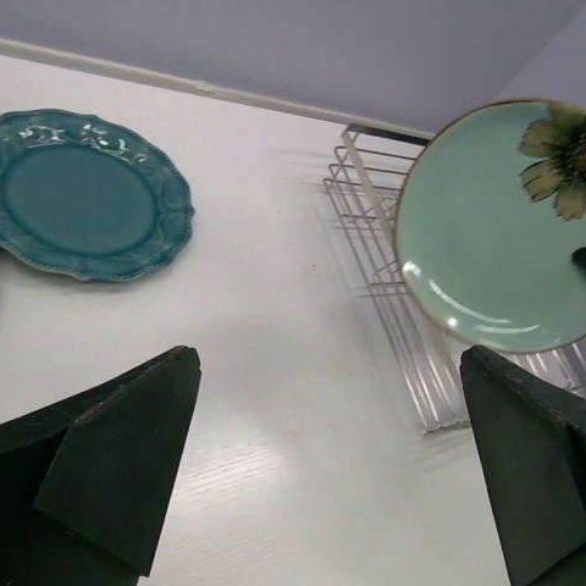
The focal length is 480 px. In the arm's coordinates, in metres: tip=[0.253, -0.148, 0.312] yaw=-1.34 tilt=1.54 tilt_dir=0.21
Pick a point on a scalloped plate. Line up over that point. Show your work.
Scalloped plate: pixel (70, 189)
Where the gripper would land: (138, 530)
Error right in the picture ≈ -0.139 m
Error up in the picture ≈ 0.287 m
Picture right, in the arm's axes = (cos(yaw), sin(yaw)) = (cos(-1.34), sin(-1.34)) = (0.229, -0.973)
Picture up, in the arm's axes = (-sin(yaw), cos(yaw)) = (0.973, 0.229)
Move = error right × picture right + error up × picture up = -0.139 × (0.229, -0.973) + 0.287 × (0.973, 0.229) = (0.247, 0.201) m
Goal = tip + move = (0.253, -0.148) + (0.247, 0.201) = (0.500, 0.053) m
Length of the move = √(0.247² + 0.201²) = 0.318 m
Lined up to begin with (within 0.02 m)? 0.318 ≥ 0.02, so no
